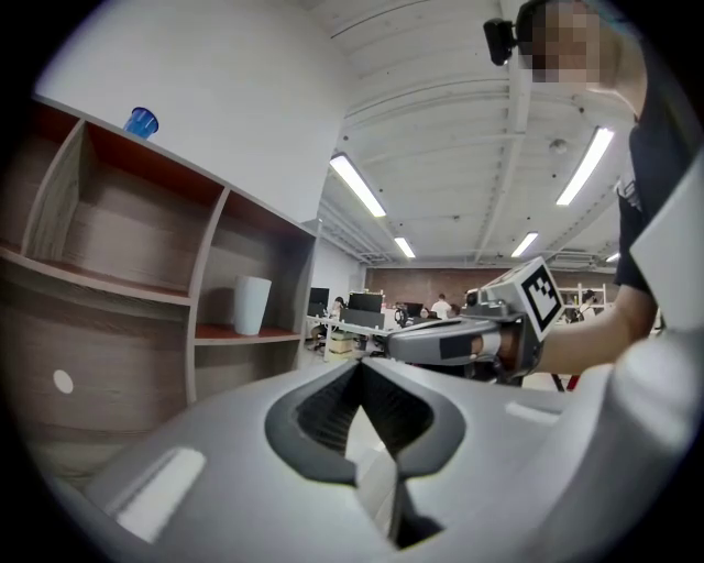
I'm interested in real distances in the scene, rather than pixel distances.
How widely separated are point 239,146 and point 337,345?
2.77 meters

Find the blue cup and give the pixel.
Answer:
[141,121]

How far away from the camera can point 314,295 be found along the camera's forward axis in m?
3.21

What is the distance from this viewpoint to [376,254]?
456.7cm

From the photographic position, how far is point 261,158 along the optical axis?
399mm

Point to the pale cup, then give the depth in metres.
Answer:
(250, 304), 0.310 metres

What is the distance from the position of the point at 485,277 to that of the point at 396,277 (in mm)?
2507

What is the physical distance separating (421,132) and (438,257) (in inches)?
135.70

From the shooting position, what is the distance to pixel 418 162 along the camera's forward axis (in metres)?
1.77

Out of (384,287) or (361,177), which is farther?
(384,287)

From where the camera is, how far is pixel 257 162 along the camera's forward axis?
39.2 centimetres

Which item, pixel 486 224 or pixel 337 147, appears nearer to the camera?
pixel 337 147

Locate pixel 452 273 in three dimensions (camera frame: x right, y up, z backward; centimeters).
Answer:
(271.4, 21.9, -420.6)

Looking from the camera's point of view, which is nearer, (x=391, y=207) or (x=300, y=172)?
(x=300, y=172)

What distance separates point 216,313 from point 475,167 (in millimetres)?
2739

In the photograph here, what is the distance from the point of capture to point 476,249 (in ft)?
11.73

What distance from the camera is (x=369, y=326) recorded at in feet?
8.10

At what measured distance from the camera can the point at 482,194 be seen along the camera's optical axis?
1.99 meters

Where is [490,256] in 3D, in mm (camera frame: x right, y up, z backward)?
(3676, 664, -3754)
